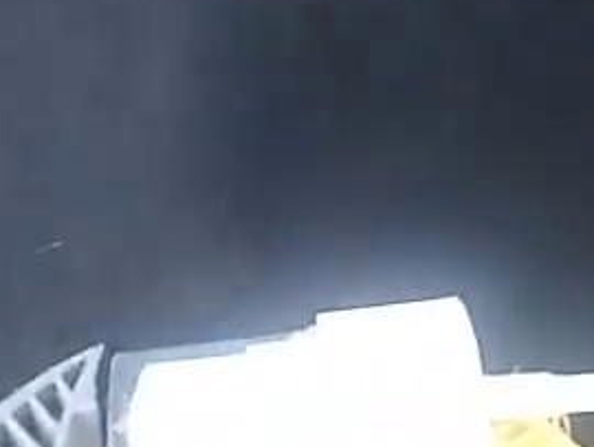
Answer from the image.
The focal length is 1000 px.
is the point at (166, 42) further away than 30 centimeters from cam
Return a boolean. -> False
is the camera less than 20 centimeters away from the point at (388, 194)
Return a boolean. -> True
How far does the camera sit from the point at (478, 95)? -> Approx. 13.9 centimeters
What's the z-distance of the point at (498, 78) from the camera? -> Approx. 13.8 centimeters
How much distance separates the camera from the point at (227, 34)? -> Approx. 13.8 centimeters
